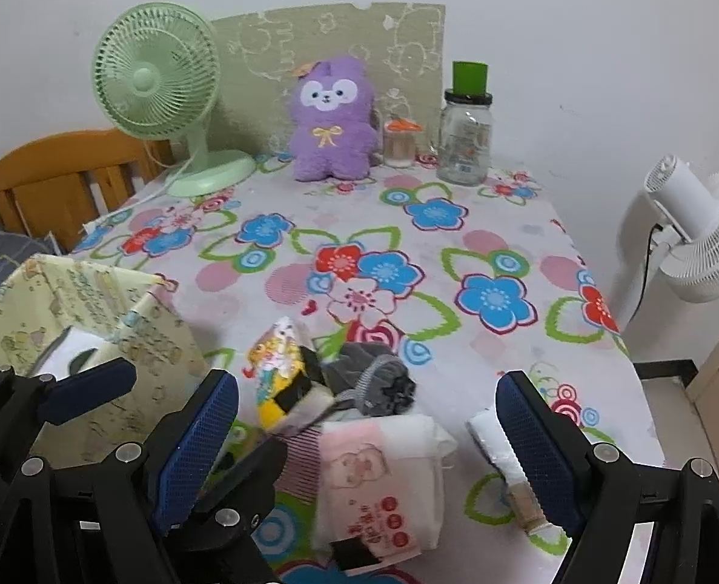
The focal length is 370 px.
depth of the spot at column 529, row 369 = 27.1 cm
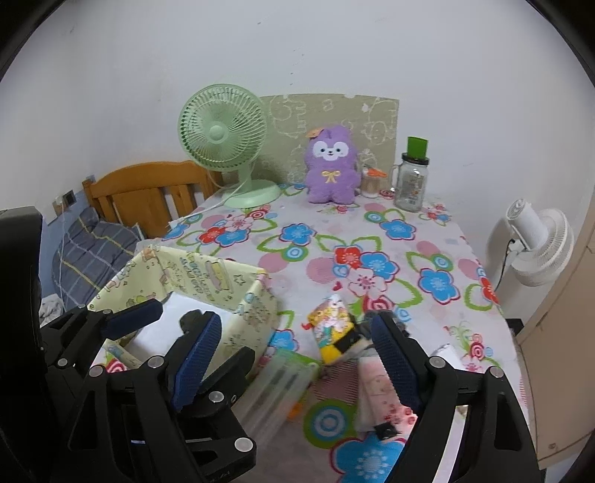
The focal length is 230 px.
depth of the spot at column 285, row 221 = 50.2 cm
